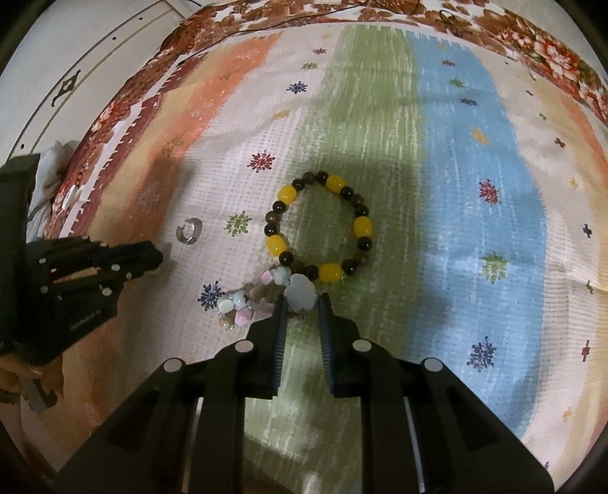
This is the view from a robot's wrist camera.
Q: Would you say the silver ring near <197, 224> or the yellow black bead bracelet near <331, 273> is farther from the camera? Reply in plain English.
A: Comparing the silver ring near <197, 224> with the yellow black bead bracelet near <331, 273>, the object at greater depth is the silver ring.
